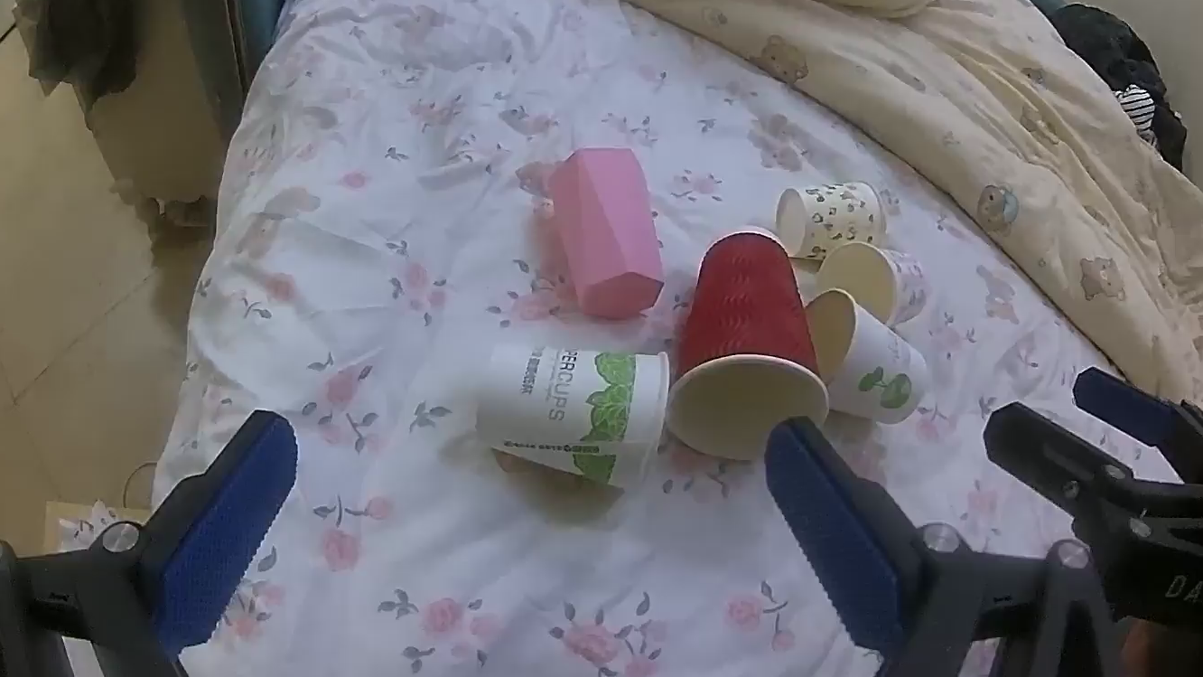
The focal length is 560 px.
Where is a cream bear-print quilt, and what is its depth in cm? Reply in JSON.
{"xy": [932, 42], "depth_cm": 59.8}
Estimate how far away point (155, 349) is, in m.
0.77
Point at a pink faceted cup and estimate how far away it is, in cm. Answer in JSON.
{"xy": [607, 245], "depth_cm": 32.0}
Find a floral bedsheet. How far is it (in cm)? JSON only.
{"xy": [489, 629], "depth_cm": 20.6}
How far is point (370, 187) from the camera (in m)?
0.36
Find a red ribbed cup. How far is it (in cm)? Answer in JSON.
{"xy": [751, 349], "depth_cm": 24.7}
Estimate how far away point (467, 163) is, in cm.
40.7
